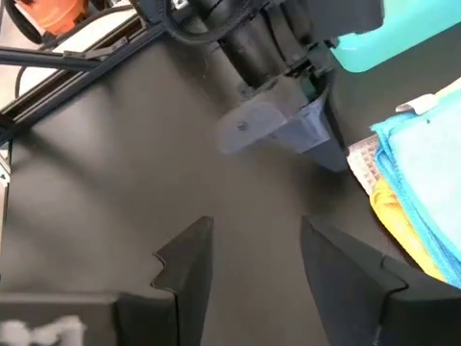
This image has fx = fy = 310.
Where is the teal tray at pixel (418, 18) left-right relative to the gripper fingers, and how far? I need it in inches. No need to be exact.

7 right

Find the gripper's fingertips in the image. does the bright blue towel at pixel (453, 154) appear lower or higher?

higher

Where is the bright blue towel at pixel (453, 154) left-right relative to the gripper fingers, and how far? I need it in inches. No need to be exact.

6 right

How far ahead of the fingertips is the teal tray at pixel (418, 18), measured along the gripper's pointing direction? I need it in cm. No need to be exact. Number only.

25

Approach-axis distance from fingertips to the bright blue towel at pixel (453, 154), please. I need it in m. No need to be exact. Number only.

0.12

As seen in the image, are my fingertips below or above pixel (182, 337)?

above

